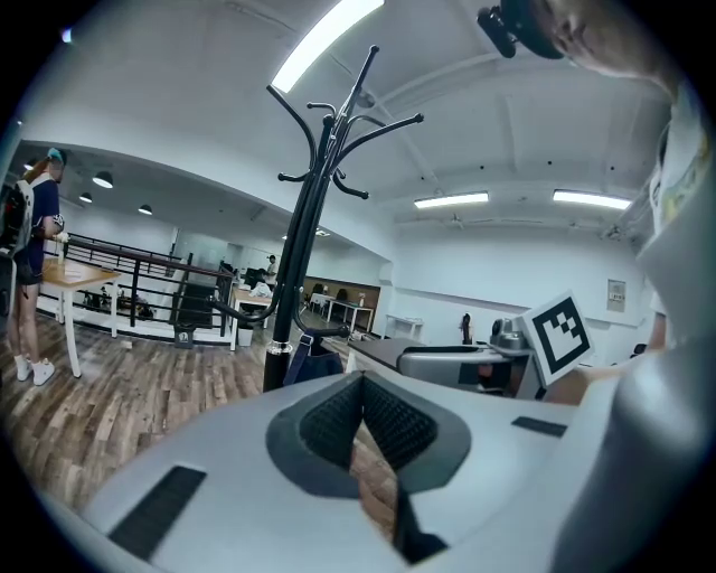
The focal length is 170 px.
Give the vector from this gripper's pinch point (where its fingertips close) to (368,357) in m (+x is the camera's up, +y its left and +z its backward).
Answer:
(-0.409, -0.062, -0.923)

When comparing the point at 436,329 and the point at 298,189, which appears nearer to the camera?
the point at 298,189

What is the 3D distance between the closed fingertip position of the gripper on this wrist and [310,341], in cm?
18.1

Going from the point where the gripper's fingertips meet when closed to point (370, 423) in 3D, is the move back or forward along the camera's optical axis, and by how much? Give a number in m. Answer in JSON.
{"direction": "back", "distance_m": 0.020}

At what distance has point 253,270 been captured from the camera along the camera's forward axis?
2.852 meters

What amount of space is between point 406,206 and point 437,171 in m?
1.187

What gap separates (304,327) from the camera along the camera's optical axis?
0.947 feet

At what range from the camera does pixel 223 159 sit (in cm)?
160.0

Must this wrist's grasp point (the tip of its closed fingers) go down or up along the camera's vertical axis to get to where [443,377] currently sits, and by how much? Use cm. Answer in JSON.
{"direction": "down", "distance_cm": 3.6}

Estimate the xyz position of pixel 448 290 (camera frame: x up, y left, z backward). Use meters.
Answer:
(-0.102, -1.914, -3.333)

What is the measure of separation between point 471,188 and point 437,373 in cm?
333.2

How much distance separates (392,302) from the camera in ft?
13.483

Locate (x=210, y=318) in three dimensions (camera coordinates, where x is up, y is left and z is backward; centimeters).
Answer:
(-49.2, 219.7, -203.8)

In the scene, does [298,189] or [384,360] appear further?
[298,189]

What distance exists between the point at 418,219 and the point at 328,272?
3082 millimetres

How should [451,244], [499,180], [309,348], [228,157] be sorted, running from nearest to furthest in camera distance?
[309,348] → [228,157] → [499,180] → [451,244]

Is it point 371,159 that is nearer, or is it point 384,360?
point 384,360

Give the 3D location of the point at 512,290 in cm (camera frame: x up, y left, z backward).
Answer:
(-9.1, -294.6, -254.5)

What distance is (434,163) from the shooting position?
2.184 metres

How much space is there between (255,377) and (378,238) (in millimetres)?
3493

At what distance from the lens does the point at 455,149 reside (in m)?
1.794

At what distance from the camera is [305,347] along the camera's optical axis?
0.263 meters

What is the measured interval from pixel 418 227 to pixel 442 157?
2.011 metres

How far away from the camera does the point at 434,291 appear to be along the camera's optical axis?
11.501 ft

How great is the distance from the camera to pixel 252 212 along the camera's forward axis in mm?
4198

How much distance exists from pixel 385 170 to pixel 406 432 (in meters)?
3.428

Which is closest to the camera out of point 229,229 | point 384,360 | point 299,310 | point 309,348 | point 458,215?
point 309,348
